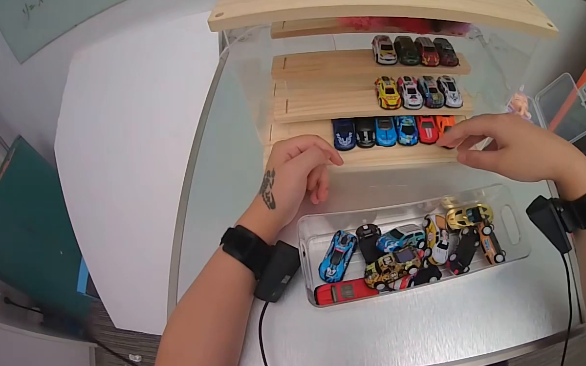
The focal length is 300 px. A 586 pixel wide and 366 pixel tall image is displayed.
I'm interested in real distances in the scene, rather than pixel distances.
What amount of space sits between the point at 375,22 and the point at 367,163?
203 mm

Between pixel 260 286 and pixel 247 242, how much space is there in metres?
0.051

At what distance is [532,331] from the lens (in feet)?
0.854

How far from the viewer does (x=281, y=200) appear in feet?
1.095

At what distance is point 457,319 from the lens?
297mm

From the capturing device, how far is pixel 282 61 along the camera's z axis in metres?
0.417

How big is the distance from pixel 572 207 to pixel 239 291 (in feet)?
1.204

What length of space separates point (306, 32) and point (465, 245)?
1.193ft

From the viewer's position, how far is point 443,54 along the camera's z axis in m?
0.369

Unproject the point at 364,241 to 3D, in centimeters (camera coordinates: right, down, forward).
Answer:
(8.5, 7.0, 34.7)

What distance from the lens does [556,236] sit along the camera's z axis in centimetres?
22.4

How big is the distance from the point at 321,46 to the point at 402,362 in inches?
21.46

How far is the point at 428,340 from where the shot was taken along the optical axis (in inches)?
11.50

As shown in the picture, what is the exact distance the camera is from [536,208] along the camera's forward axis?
9.32 inches

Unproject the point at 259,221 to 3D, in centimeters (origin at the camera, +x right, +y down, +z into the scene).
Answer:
(-3.9, 4.3, 34.0)

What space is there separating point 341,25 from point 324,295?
358mm

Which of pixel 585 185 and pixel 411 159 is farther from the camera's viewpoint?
pixel 411 159

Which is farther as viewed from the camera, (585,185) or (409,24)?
(409,24)

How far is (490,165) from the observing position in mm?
259

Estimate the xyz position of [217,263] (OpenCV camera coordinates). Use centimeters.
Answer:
(-8.6, 8.6, 31.8)
